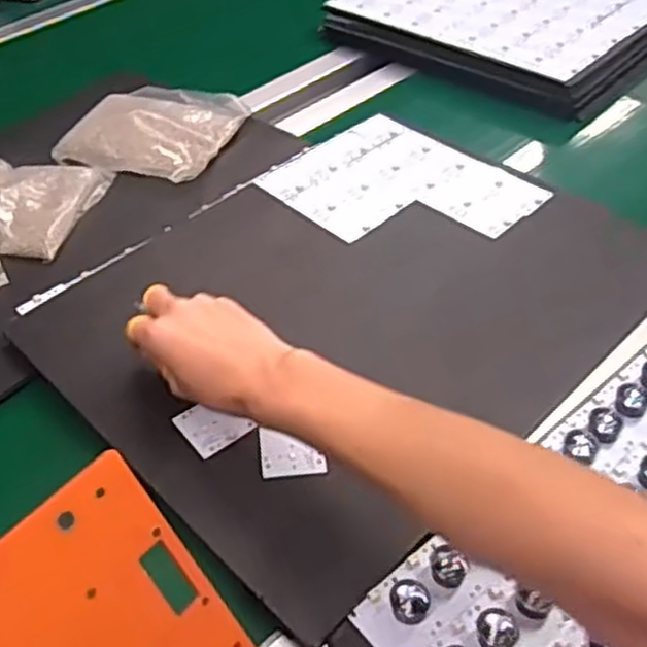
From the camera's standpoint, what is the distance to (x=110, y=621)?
306mm

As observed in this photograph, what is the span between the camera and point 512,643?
0.473 meters

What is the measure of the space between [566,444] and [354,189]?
1.093 ft

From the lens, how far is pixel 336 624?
1.589ft

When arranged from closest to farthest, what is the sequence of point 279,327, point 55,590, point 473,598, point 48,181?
point 55,590, point 473,598, point 279,327, point 48,181

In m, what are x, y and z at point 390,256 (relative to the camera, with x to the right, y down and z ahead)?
(0.058, -0.063, 0.722)

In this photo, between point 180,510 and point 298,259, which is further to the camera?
point 298,259

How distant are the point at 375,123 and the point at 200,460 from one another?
462 millimetres

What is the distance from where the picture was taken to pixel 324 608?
0.487 meters

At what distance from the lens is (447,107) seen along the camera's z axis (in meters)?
0.967

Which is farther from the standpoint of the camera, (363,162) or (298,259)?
(363,162)

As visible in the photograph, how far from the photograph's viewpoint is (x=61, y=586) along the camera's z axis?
0.974 feet

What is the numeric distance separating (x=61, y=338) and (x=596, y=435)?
1.355ft

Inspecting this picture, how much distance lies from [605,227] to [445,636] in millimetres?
413

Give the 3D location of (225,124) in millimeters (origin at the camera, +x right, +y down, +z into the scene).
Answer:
(-112, -223, 857)

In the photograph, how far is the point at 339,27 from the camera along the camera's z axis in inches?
39.81

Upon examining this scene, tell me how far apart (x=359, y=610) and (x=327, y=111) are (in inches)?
26.97

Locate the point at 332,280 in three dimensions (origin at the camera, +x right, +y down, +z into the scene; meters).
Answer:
(0.005, -0.040, 0.709)

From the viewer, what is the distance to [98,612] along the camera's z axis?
0.303 meters

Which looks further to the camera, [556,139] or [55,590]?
[556,139]

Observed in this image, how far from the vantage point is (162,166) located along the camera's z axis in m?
0.803

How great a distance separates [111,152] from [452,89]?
419mm

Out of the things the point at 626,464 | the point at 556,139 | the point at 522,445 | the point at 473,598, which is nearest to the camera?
the point at 522,445
